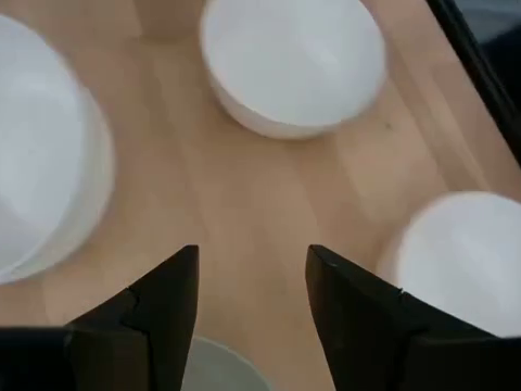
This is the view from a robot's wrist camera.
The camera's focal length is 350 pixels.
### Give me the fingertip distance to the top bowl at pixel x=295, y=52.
~30.3 cm

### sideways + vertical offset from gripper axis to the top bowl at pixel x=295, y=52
right: 6.3 cm, then up: 7.4 cm

